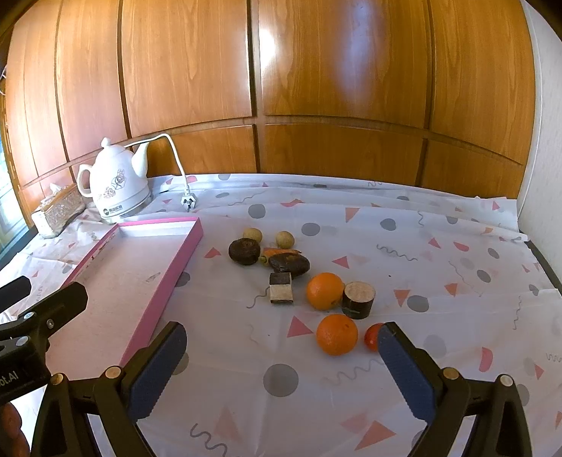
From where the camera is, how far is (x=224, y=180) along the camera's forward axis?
1.733ft

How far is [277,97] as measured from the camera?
452 millimetres

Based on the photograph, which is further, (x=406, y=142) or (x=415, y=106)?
(x=406, y=142)

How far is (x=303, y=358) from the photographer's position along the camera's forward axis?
0.190 m

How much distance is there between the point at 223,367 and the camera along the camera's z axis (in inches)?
7.09

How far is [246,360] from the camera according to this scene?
0.616 ft

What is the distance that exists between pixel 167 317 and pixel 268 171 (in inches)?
16.15

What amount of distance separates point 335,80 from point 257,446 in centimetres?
57.4

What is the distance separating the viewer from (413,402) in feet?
0.186

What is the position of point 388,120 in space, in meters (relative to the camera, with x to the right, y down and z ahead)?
(0.235, -0.243, 0.436)

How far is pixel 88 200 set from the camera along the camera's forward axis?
22.85 inches

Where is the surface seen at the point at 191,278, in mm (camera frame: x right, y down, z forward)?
(-116, 63, 283)

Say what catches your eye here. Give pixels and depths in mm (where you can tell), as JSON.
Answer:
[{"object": "white wall", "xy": [552, 201]}, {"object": "shallow pink-rimmed tray", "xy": [180, 260], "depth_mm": 287}, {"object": "small red fruit", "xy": [372, 336], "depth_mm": 190}]

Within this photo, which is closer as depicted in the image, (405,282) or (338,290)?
(338,290)

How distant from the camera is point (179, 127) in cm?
51.4

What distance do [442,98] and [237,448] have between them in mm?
666

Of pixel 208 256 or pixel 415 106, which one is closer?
pixel 208 256

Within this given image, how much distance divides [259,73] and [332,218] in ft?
1.169
